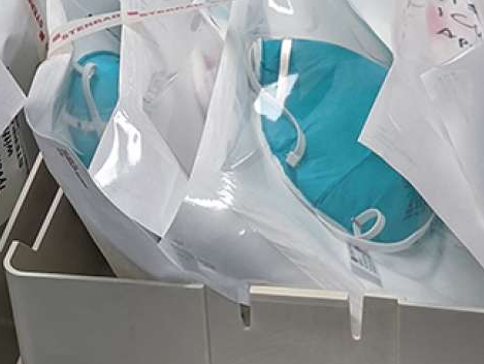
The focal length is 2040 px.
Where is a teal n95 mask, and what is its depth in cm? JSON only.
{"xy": [330, 143], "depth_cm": 90.5}
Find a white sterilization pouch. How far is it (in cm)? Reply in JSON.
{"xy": [304, 146], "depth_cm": 90.4}
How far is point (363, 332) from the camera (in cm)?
85.1
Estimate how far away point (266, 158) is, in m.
0.90
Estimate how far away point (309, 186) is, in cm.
89.7
